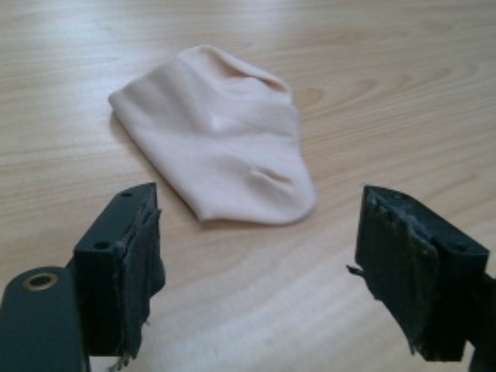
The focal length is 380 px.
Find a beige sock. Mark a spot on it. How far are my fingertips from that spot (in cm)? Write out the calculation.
Where the fingertips would meet: at (254, 231), depth ≈ 11.4 cm
Beige sock: at (207, 112), depth ≈ 18.1 cm
Ahead = object depth - fingertip depth = 18.1 - 11.4 = 6.7 cm
Right of the fingertips ≈ -1.7 cm
Down from the fingertips ≈ -5.3 cm
Straight-line distance = √(ahead² + right² + down²) = √(6.7² + (-1.7)² + (-5.3)²) = 8.7 cm
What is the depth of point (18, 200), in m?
0.15
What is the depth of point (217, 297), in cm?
14.0
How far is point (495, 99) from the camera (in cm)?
28.3
